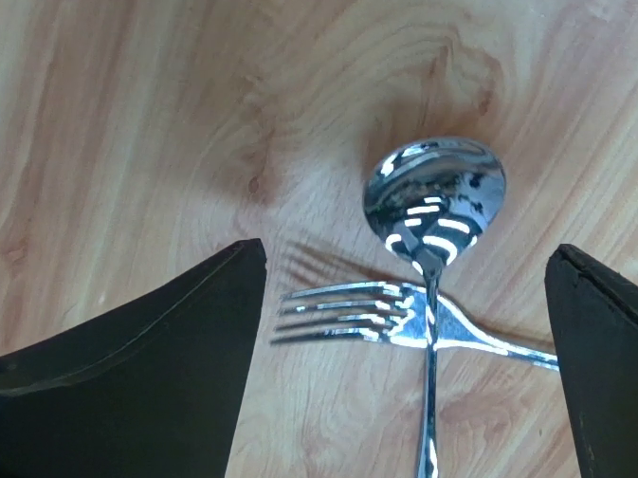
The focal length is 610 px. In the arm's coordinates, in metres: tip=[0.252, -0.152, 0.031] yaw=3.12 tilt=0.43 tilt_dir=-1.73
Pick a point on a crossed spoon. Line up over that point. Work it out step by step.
Crossed spoon: at (434, 192)
Where the gripper would land: (400, 240)
Offset right in the picture ≈ 0.009 m
Offset up in the picture ≈ 0.014 m
Picture right, in the arm's axes = (cos(yaw), sin(yaw)) = (cos(3.12), sin(3.12)) = (-1.000, 0.022)
Picture up, in the arm's axes = (-sin(yaw), cos(yaw)) = (-0.022, -1.000)
Move = offset right · picture right + offset up · picture up = 0.009 · (-1.000, 0.022) + 0.014 · (-0.022, -1.000) = (-0.009, -0.014) m
Goal = tip + move = (0.252, -0.152) + (-0.009, -0.014) = (0.243, -0.166) m
Length of the move = √((-0.009)² + (-0.014)²) = 0.017 m
Already lined up (within 0.02 m)? 0.017 < 0.02, so yes
